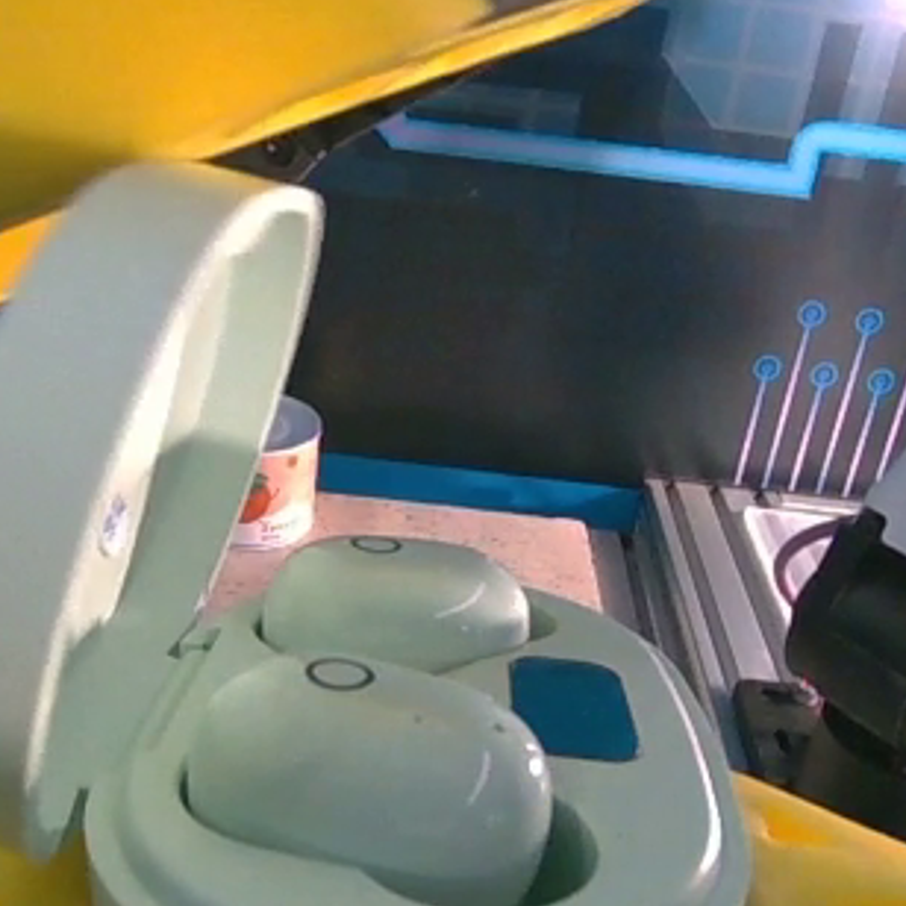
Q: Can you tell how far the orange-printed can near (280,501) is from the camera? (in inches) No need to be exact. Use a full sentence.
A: Relative to the camera, the orange-printed can near (280,501) sits at a depth of 25 in.
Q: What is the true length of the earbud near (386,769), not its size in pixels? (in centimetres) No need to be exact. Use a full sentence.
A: A ruler laid along the earbud near (386,769) would read about 2 cm.
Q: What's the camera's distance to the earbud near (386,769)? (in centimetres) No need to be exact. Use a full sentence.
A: In this image, the depth of the earbud near (386,769) is roughly 6 cm.
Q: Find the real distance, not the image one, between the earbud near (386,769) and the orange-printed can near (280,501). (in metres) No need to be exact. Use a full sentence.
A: A straight line from the earbud near (386,769) to the orange-printed can near (280,501) would be 0.57 m long.
